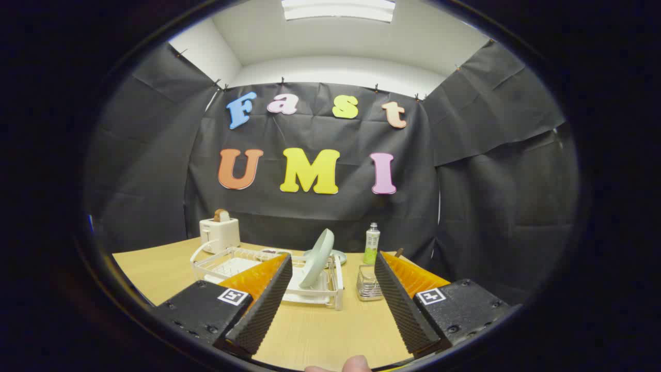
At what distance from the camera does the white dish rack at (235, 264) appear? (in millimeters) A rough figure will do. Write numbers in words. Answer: four hundred sixty-one millimetres
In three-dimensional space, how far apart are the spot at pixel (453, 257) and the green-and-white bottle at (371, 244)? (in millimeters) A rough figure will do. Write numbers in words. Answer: six hundred twenty-nine millimetres
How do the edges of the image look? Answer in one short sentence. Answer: The edges are black because the fisheye view forms a rounded frame.
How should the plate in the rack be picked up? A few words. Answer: Grip its rim gently and lift upward
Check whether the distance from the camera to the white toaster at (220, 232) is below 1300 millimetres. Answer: yes
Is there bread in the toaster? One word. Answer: Yes
